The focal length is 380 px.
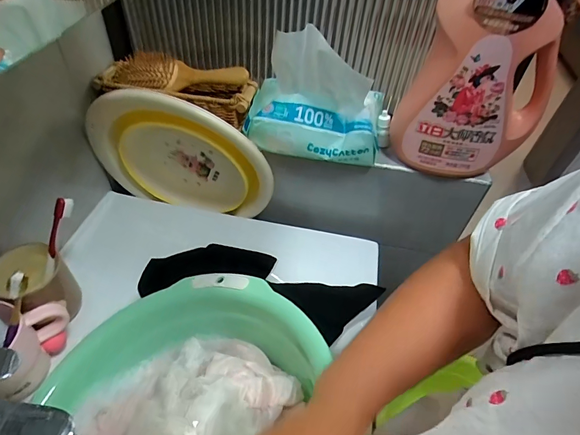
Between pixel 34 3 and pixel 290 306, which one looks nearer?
pixel 290 306

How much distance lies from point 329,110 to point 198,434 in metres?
0.438

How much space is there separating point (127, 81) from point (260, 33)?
0.225 meters

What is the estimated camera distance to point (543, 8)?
405mm

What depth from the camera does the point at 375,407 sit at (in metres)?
0.278

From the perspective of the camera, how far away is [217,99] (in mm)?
559

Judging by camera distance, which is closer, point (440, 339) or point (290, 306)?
point (440, 339)

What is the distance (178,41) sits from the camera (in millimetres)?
623

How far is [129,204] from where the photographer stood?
2.217 feet

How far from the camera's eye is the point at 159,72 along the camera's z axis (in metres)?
0.582

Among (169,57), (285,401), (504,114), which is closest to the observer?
(285,401)

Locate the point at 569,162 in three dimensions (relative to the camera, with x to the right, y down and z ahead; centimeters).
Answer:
(131.2, -25.7, 178.0)

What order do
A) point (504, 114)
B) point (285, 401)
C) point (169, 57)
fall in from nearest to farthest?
point (285, 401) < point (504, 114) < point (169, 57)

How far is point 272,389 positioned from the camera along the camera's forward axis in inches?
16.97

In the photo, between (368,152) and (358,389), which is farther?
(368,152)

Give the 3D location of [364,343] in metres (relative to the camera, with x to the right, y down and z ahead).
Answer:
(0.062, 0.104, 0.313)

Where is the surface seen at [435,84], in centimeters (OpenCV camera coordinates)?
(19.8, -18.0, 51.4)

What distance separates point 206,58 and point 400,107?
1.097 ft

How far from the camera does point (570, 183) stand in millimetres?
239

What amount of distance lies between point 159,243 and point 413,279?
44.0 centimetres

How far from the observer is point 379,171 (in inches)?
22.89

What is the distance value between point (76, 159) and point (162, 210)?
173mm

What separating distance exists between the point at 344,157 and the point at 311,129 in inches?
2.50
